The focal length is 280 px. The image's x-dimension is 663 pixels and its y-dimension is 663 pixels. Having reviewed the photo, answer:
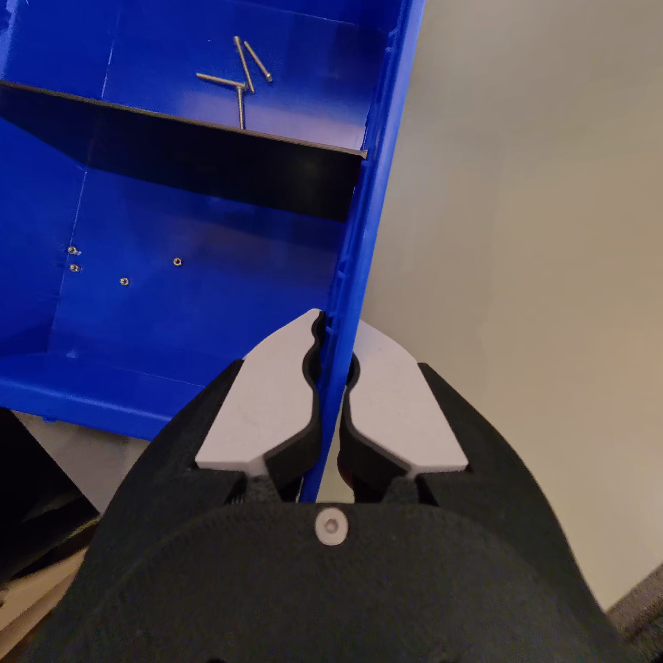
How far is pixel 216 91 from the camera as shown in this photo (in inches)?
7.24

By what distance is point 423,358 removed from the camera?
0.622ft

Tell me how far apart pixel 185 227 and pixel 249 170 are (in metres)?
0.070

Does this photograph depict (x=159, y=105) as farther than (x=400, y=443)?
Yes

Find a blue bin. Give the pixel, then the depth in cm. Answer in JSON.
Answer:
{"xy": [215, 305], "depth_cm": 18.8}

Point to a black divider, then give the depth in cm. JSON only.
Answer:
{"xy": [215, 168], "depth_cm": 15.1}

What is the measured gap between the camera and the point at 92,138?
0.150m

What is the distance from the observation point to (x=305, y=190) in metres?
0.153

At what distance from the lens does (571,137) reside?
185mm

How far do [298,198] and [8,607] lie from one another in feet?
1.970

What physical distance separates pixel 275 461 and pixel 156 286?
0.172m

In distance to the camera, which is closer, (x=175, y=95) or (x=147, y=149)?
(x=147, y=149)

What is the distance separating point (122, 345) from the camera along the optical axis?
19.0cm

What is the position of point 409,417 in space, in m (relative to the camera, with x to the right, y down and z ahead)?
(0.021, 0.023, 0.076)

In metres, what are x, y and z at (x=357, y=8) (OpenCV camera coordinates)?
(0.016, -0.204, 0.176)

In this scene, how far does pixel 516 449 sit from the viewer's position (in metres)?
0.187

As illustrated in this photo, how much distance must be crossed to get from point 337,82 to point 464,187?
0.360 feet

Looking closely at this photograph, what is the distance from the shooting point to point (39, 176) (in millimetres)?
167
